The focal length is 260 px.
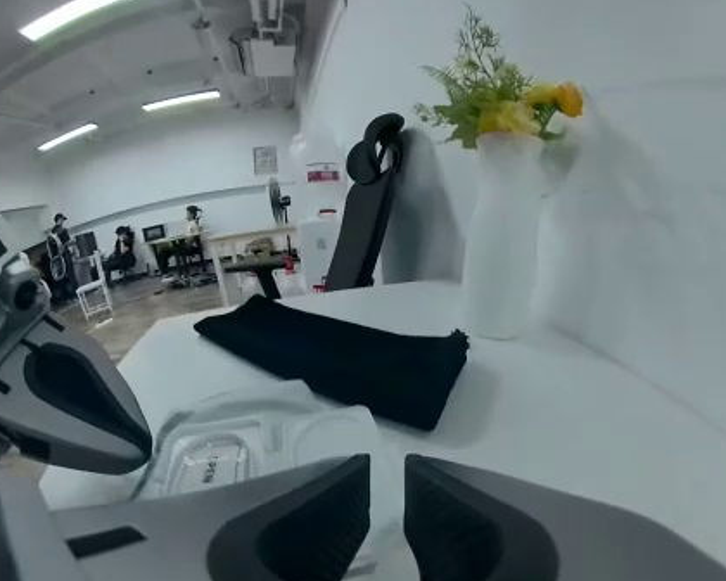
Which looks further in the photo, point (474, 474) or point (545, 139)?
point (545, 139)

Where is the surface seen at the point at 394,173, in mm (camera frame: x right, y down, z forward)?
(65, -254, 557)

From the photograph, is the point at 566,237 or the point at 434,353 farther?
the point at 566,237

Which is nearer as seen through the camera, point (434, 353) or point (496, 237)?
point (434, 353)

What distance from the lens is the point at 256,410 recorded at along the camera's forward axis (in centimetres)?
15.0

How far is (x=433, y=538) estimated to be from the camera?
0.066 m

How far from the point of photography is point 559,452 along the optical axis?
0.440ft

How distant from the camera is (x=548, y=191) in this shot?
0.303 m

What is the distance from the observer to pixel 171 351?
324 millimetres

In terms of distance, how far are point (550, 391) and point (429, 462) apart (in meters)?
0.189

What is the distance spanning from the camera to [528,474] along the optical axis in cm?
12.4

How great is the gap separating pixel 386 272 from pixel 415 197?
336 mm

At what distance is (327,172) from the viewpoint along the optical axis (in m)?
1.476

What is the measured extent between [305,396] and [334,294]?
34.5cm

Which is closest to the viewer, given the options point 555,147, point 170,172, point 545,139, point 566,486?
point 566,486

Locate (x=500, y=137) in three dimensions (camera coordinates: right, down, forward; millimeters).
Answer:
(138, -166, 242)

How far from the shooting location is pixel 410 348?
0.247m

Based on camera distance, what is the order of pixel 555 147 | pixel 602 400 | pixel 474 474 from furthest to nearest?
1. pixel 555 147
2. pixel 602 400
3. pixel 474 474

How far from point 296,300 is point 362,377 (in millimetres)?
304

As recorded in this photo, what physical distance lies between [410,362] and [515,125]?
0.259m

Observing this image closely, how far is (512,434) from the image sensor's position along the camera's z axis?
15.8cm

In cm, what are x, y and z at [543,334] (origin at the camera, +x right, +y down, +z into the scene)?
(24.2, 5.3, 30.0)

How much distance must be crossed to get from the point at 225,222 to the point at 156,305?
2.226m
